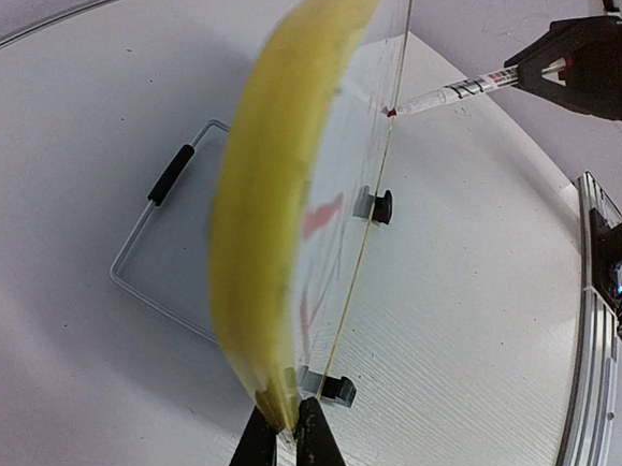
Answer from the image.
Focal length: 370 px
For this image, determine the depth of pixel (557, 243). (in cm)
Around 44.4 cm.
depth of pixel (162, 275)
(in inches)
Around 8.6 in.
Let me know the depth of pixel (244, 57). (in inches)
Around 14.1 in.
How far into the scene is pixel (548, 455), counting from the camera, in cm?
Around 26.8 cm.
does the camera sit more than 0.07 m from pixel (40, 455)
Yes.
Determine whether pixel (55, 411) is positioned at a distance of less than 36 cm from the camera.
Yes.
